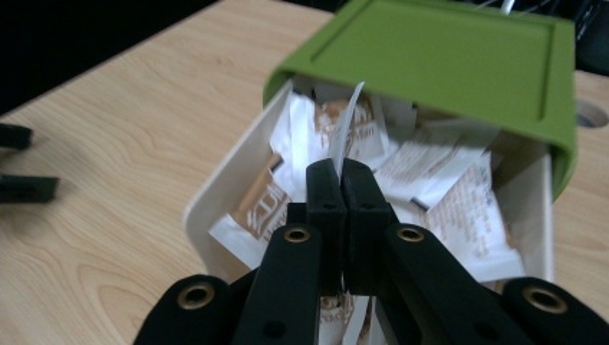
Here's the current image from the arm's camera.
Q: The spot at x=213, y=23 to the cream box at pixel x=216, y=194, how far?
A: 439 millimetres.
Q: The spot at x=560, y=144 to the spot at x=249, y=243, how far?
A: 143 millimetres.
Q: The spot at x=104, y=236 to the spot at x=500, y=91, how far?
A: 294 millimetres.
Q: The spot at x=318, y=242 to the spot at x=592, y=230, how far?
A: 278 millimetres.
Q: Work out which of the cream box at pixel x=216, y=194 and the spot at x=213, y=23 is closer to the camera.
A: The cream box at pixel x=216, y=194.
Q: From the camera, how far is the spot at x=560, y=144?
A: 125 millimetres.
